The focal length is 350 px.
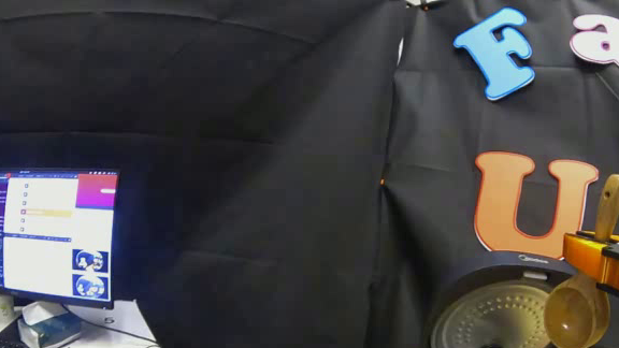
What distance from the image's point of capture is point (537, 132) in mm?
710

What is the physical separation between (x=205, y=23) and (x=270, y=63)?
217 mm

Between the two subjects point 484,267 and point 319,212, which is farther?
point 319,212

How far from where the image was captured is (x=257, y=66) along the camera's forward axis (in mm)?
852

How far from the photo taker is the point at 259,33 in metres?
0.845

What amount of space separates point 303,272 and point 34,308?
67.3cm

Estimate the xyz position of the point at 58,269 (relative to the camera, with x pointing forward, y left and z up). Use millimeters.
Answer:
(438, 425, -148)

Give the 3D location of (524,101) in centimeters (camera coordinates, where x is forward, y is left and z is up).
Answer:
(75.5, -55.0, 25.4)

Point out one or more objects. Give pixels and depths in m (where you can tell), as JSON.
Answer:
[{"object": "rice cooker", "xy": [492, 334], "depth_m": 0.341}, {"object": "wooden spoon", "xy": [578, 313]}, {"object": "monitor", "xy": [31, 233], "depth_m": 0.429}]

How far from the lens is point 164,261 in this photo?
77.2 centimetres

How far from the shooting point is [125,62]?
0.691 meters

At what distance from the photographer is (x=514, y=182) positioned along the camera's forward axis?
0.727 m

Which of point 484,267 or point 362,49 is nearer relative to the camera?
point 484,267

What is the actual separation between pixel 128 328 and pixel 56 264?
271 mm

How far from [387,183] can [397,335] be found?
50.5cm

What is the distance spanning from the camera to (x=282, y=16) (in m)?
0.869

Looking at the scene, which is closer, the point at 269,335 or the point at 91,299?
the point at 91,299

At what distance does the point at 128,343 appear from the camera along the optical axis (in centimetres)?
53.4
